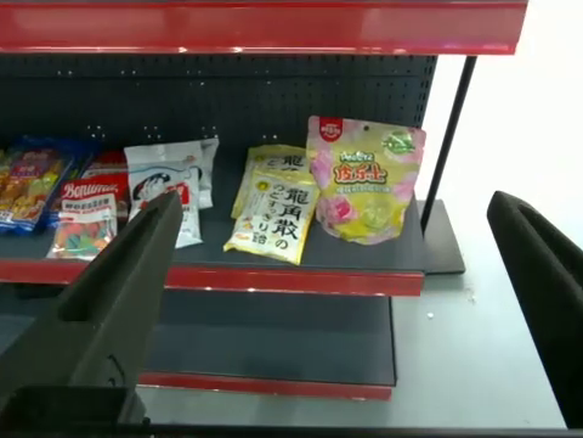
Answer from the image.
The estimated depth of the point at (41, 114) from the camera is 83.3 centimetres.
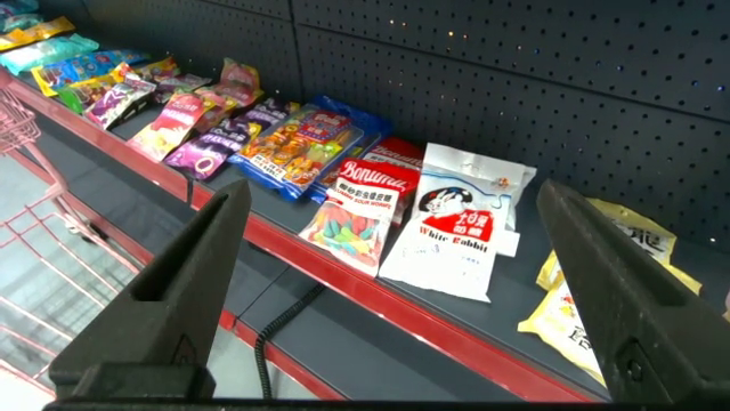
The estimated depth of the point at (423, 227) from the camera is 50.1 centimetres.
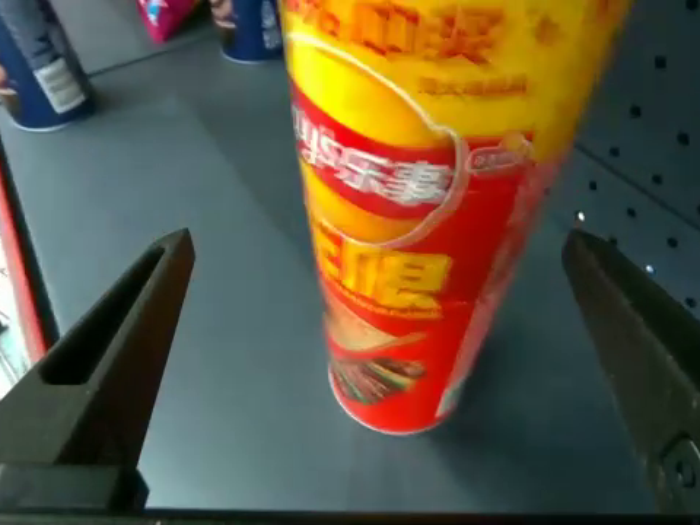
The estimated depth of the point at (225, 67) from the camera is 42.7 centimetres.
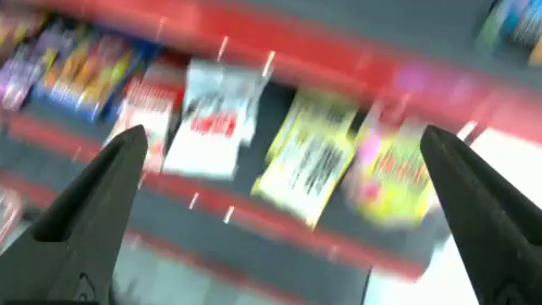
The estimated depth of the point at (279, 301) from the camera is 99.1 centimetres.
